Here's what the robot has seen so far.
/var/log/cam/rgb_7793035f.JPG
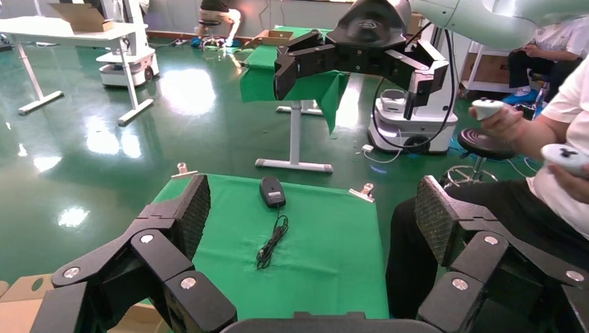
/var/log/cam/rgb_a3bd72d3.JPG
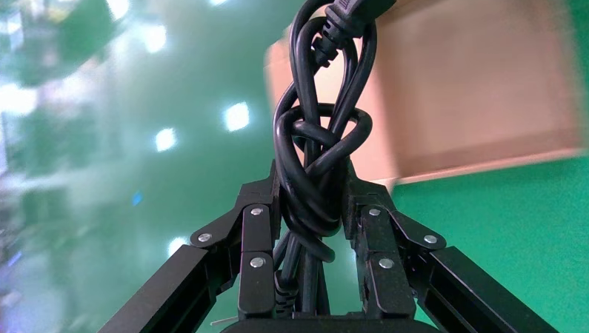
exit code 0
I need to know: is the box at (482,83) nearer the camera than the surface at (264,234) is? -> no
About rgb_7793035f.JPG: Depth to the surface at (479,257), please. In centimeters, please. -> 9.4 centimetres
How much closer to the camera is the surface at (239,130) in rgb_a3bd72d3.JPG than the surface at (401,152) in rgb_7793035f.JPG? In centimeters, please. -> 171.4 centimetres
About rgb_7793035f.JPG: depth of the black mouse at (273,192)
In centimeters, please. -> 84.3 centimetres
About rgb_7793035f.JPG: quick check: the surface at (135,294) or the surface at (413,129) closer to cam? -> the surface at (135,294)
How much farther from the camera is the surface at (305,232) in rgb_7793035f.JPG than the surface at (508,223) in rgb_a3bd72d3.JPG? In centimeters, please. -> 40.0 centimetres
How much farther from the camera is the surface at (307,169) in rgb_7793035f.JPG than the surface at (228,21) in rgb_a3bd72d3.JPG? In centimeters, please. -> 150.7 centimetres
